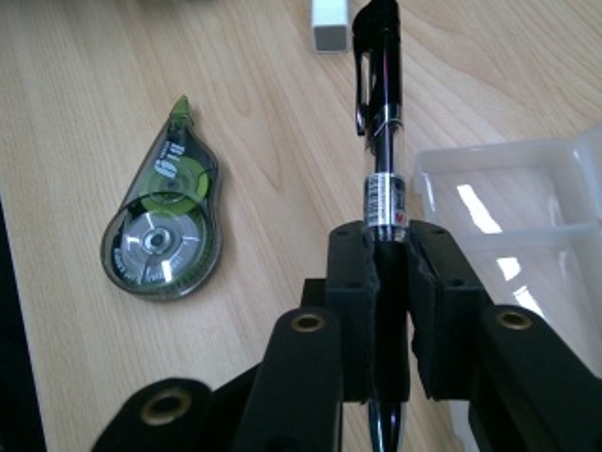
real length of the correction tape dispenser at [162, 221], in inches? 2.8 inches.
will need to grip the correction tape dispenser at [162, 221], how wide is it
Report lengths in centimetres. 4.6 centimetres.
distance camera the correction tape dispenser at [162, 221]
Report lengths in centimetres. 17.7 centimetres.
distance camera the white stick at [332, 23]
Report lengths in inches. 8.3 inches.
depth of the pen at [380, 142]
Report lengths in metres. 0.111 metres.
